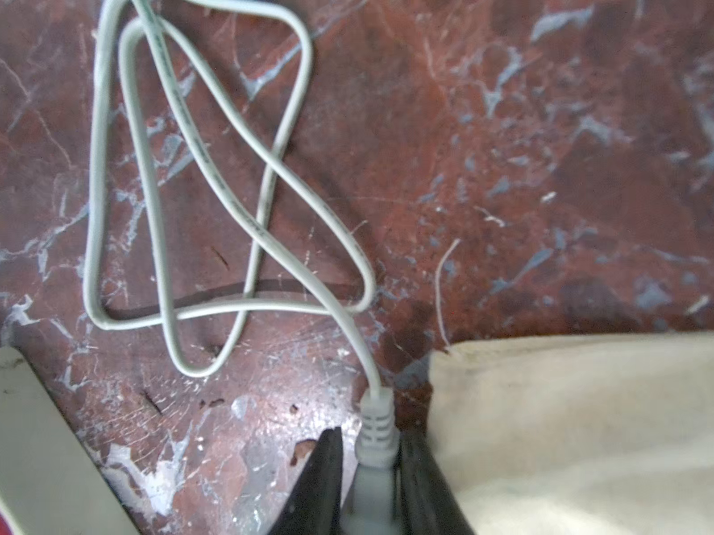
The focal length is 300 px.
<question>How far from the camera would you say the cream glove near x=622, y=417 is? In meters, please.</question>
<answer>0.078 meters</answer>
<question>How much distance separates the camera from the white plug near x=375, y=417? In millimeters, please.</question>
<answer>84 millimeters</answer>
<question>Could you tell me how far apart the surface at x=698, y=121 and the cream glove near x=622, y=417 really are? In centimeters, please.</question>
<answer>7.4 centimeters</answer>
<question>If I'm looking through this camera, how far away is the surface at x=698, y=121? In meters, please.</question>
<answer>0.073 meters</answer>
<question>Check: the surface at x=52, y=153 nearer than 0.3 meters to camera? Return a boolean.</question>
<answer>True</answer>
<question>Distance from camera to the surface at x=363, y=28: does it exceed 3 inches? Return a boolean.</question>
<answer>True</answer>
